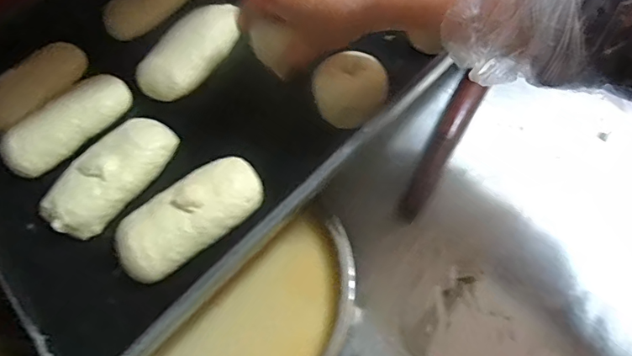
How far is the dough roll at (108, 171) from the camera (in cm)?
40.2
